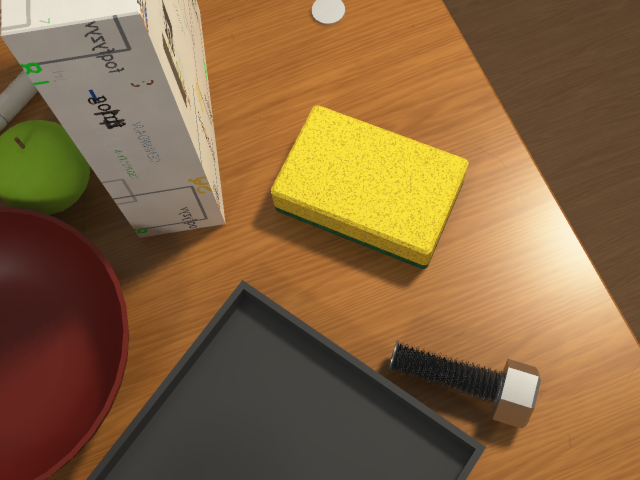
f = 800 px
The distance between the lens and the surface at (492, 373) is 44.8 centimetres.
distance from the bolt at (479, 382) to the sponge at (369, 186) is roughly 13.3 centimetres
Between the bolt at (479, 382) and the coin at (328, 11), the object deeper in the scene is the coin.
The camera is separated from the sponge at (369, 186) by 48.6 centimetres.
